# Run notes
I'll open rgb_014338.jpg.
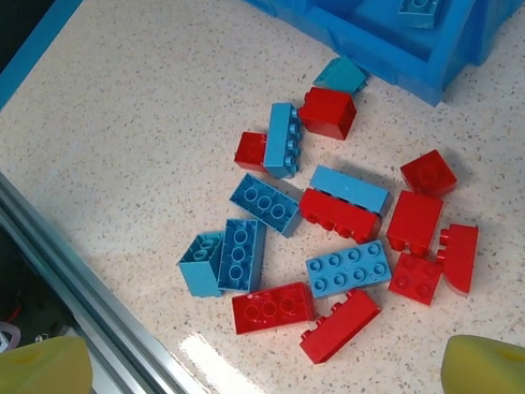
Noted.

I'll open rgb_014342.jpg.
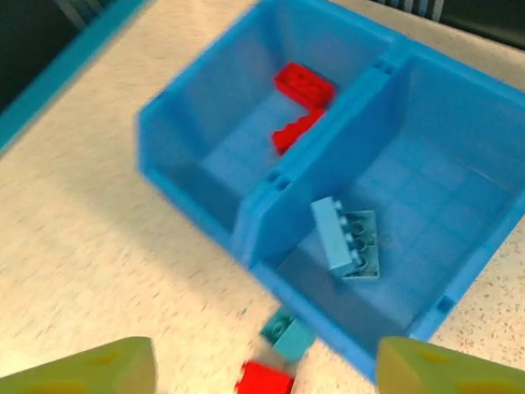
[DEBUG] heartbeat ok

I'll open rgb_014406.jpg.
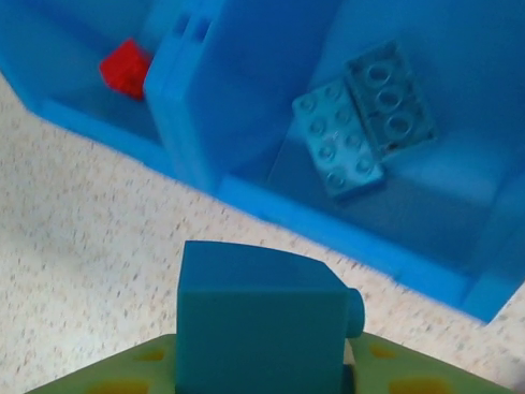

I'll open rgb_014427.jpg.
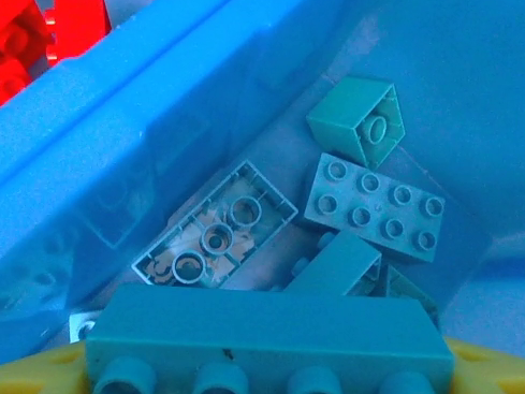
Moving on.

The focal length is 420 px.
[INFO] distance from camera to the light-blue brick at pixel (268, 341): 7 cm
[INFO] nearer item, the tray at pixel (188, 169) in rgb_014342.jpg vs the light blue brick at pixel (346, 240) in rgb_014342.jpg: The light blue brick
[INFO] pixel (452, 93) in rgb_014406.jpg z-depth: 24 cm
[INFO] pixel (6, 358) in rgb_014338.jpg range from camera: 8 cm
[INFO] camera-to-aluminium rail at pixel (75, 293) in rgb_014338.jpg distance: 45 cm
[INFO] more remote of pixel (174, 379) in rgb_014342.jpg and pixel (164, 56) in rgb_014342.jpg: Pixel (164, 56) in rgb_014342.jpg
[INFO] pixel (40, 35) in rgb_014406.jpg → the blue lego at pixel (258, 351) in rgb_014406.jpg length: 28 cm
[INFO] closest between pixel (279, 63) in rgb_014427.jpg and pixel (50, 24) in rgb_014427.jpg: Pixel (279, 63) in rgb_014427.jpg
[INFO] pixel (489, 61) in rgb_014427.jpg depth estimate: 15 cm
